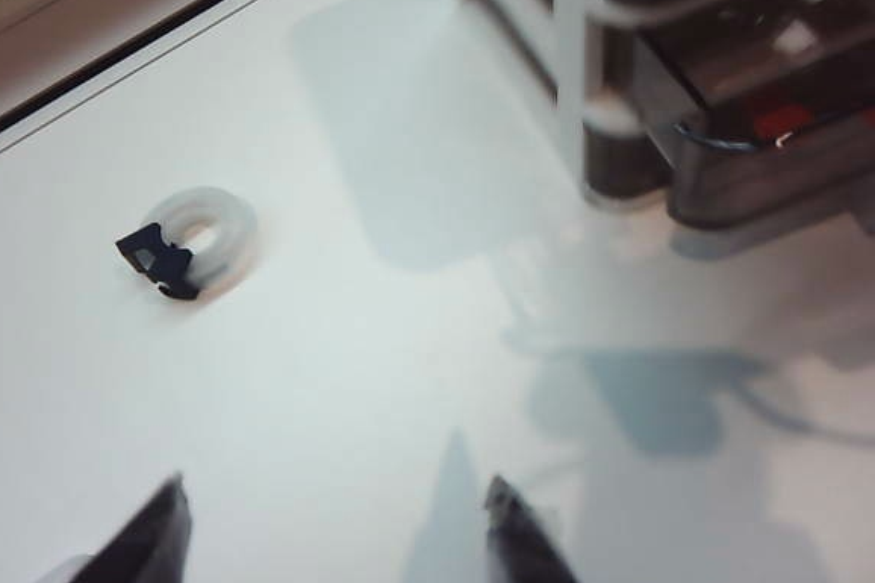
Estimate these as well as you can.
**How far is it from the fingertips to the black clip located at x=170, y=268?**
222 millimeters

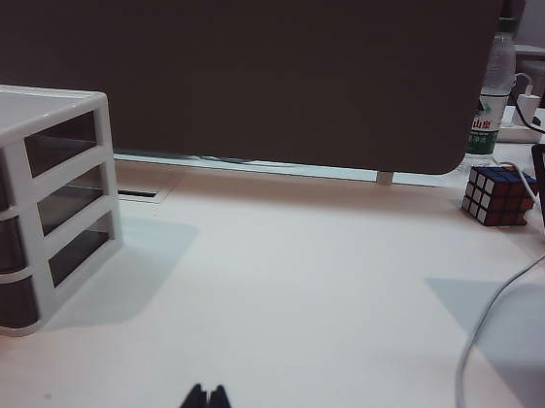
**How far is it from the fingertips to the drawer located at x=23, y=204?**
277 millimeters

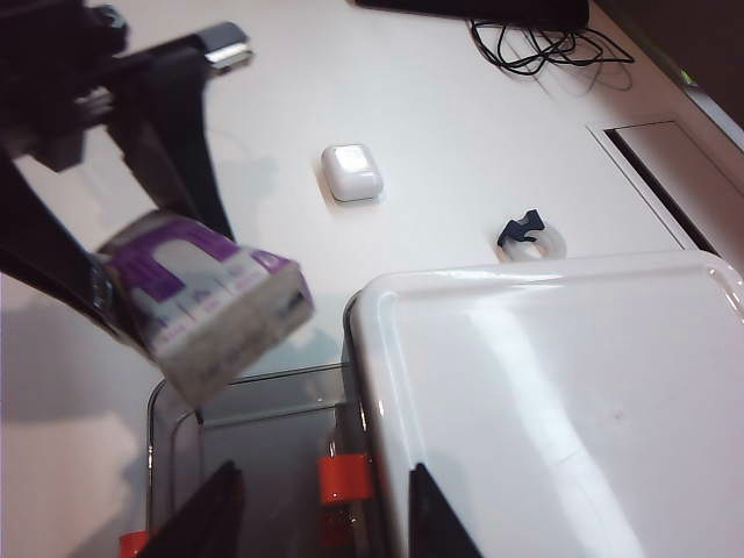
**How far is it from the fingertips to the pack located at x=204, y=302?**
81 millimeters

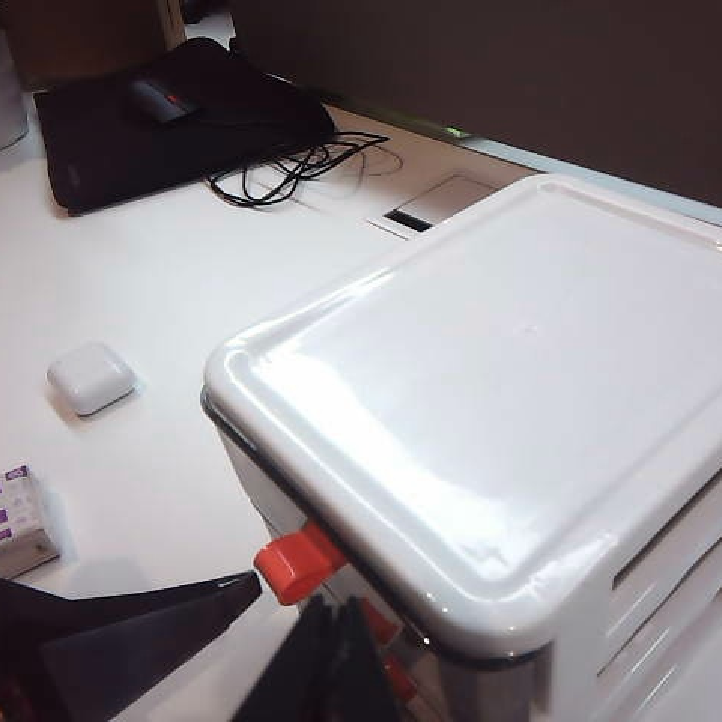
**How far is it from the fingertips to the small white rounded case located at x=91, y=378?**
391 millimeters

